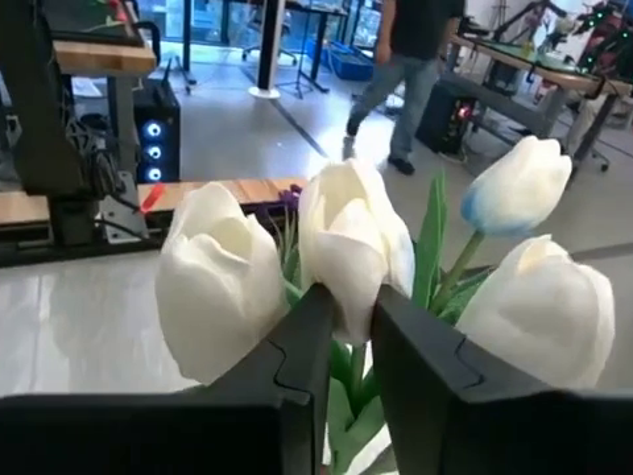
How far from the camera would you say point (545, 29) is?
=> Approx. 3.28 m.
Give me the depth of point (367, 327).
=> Approx. 0.10 m.
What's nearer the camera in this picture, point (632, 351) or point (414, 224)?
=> Point (632, 351).
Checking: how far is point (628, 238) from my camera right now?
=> Approx. 2.73 m.
